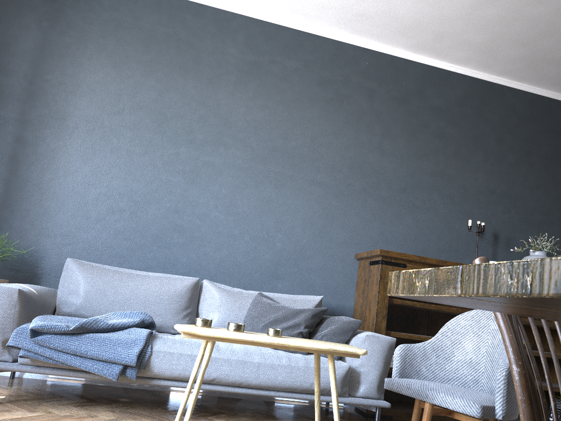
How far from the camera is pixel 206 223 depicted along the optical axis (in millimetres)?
3622

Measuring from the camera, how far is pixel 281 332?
80.1 inches

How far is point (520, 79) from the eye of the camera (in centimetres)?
443

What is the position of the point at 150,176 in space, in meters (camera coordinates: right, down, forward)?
(-0.96, -0.31, 3.57)

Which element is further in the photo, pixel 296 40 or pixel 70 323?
pixel 296 40

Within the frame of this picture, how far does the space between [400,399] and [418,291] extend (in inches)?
140

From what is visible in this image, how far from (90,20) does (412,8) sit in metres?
2.42

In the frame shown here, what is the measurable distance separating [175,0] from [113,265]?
211 centimetres

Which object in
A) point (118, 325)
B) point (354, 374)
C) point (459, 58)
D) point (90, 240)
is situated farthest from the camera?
point (459, 58)

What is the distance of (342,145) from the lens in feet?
13.1

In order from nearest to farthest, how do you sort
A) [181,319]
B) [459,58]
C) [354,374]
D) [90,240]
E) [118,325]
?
[118,325] → [354,374] → [181,319] → [90,240] → [459,58]

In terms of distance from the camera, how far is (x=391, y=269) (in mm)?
3465

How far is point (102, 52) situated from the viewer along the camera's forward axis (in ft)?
11.9

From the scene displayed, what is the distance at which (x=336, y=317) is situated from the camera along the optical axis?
3.09m

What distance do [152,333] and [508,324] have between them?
7.33 ft

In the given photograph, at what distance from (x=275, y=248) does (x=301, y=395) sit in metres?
1.30

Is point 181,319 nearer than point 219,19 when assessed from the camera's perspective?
Yes

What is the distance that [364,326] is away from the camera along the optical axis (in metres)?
3.54

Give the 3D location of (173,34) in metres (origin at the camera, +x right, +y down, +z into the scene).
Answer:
(-0.83, -1.43, 3.78)

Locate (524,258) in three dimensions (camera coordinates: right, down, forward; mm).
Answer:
(1994, 328, 3968)

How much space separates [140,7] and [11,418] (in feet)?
9.70

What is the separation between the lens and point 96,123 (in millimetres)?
3537
